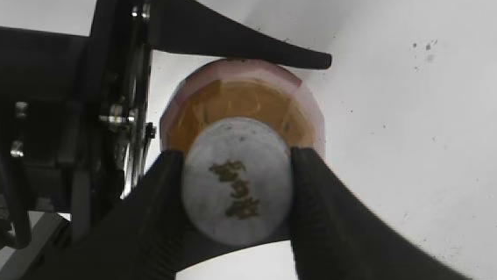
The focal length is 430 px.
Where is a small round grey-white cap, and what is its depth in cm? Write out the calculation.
Pixel: (238, 180)
Edges: (237, 117), (237, 246)
Size in the image = 246 - 117 = 129 px
True size ≈ 3.3 cm
Distance = focal length · true size / size in the image = 430 · 3.3 / 129 = 11.0 cm
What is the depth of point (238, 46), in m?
0.16
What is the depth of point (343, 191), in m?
0.09
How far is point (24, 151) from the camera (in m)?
0.13
